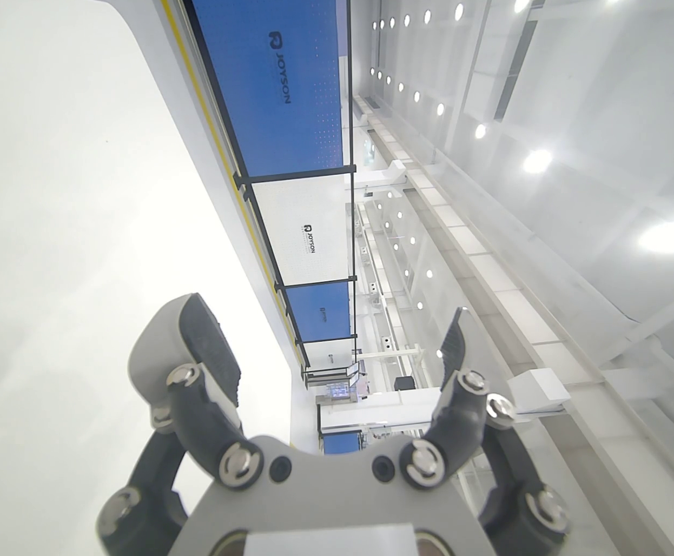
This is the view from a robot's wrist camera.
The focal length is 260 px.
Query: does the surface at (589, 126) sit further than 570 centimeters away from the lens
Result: no
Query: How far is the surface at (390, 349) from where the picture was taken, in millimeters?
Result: It's roughly 5383 millimeters from the lens.
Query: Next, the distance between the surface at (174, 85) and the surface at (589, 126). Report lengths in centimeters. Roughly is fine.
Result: The distance is about 378 centimeters.
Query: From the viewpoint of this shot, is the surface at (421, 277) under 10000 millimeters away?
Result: yes
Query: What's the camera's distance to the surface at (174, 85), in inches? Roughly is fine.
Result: 59 inches from the camera.
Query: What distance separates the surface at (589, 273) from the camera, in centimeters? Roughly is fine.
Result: It's about 266 centimeters away.
